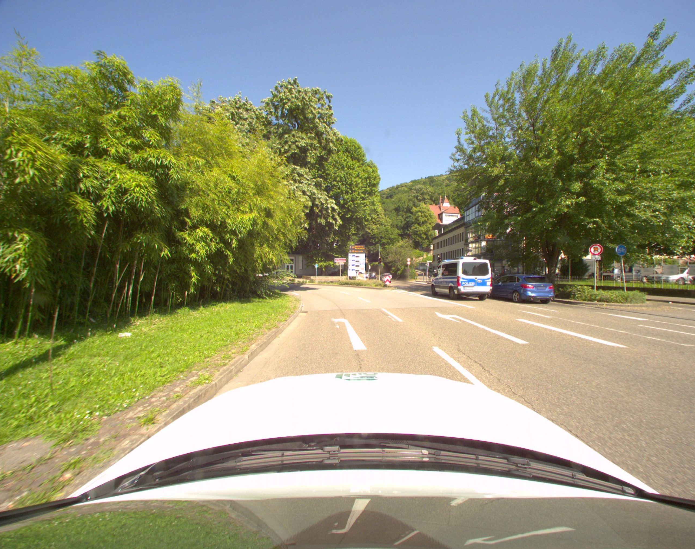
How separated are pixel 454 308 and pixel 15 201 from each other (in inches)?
468

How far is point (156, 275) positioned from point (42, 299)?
3.34 metres

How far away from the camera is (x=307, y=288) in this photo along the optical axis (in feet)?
95.2

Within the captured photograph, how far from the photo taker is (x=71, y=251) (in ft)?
16.8

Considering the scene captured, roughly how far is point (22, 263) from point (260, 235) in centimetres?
853

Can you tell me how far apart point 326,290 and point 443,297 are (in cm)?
1139

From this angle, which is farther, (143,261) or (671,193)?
(671,193)

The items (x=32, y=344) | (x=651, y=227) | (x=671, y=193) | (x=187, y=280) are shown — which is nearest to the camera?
(x=32, y=344)

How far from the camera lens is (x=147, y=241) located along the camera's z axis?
255 inches

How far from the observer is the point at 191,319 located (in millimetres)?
7577

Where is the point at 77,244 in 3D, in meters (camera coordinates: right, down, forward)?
(-5.17, -0.57, 5.16)

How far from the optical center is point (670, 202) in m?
11.6

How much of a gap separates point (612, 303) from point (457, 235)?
47.4 m

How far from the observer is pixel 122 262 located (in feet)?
22.4

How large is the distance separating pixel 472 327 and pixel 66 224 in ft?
29.8

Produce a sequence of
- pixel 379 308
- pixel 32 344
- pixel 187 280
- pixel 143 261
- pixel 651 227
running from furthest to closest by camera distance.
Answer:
pixel 651 227, pixel 379 308, pixel 187 280, pixel 143 261, pixel 32 344

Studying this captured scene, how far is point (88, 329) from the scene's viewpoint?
5.45 meters

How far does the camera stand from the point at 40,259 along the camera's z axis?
165 inches

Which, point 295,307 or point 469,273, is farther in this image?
point 469,273

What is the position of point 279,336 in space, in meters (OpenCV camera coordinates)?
(-1.67, 1.51, 6.55)

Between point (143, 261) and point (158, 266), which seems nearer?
point (143, 261)

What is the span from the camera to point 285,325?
24.7 feet

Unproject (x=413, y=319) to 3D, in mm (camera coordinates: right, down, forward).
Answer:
(2137, 1453, 8457)
